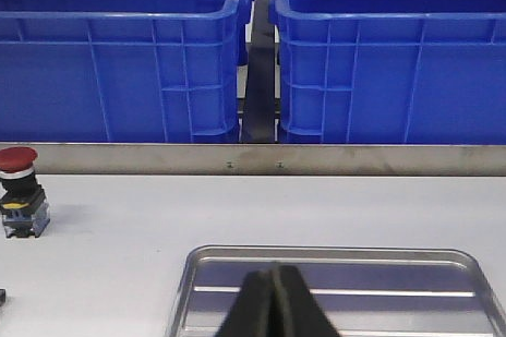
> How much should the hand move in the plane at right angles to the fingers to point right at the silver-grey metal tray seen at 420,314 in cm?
11.0 cm right, 16.9 cm down.
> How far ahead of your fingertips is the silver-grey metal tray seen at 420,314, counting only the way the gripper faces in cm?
Approximately 23.1 cm.
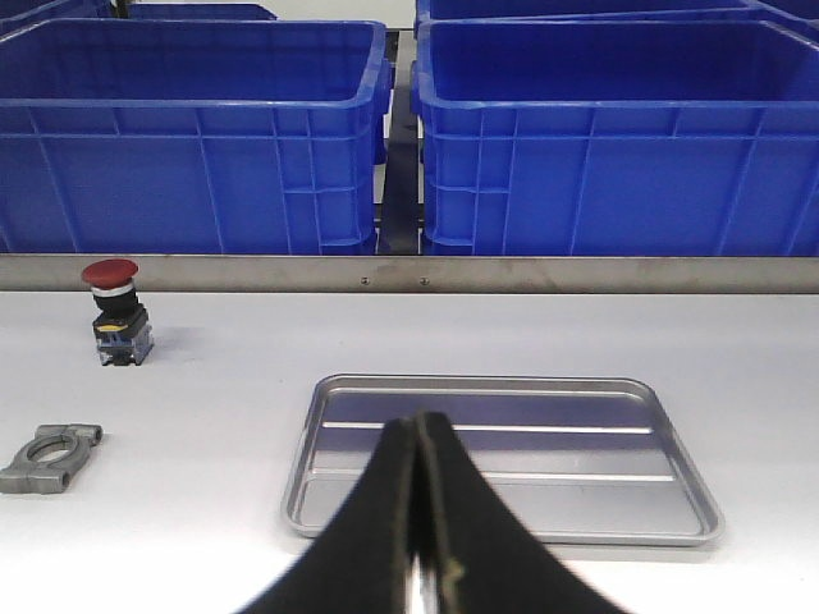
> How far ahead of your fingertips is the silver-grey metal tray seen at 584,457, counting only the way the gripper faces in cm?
Approximately 23.2 cm.
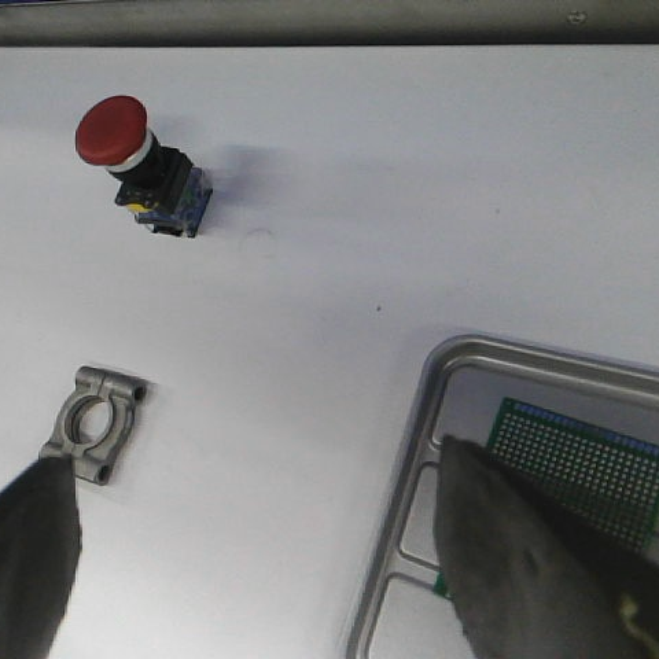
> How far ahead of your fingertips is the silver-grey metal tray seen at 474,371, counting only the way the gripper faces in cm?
Approximately 15.6 cm.
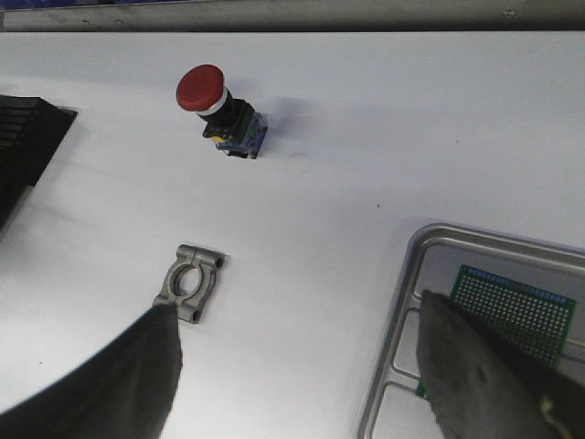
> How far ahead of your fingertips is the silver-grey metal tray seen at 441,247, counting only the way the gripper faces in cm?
Approximately 15.6 cm.
